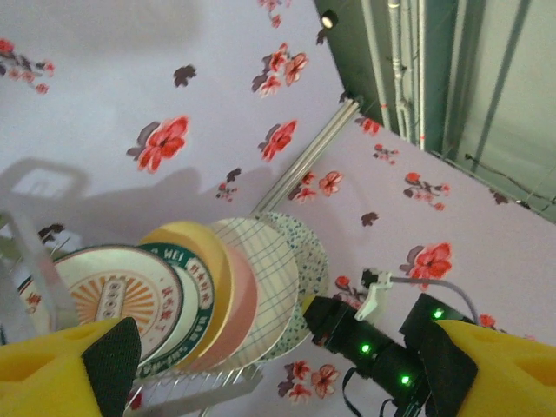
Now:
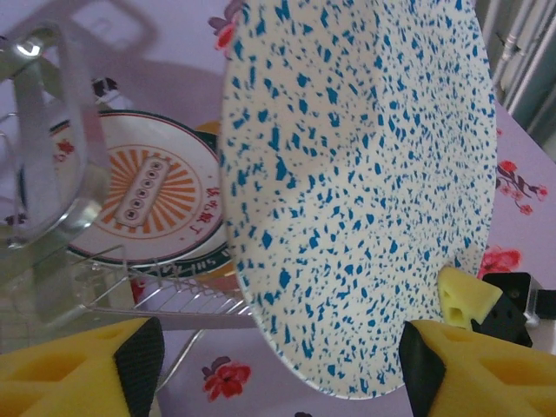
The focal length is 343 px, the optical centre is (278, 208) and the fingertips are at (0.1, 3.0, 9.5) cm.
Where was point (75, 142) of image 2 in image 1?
[39, 291]
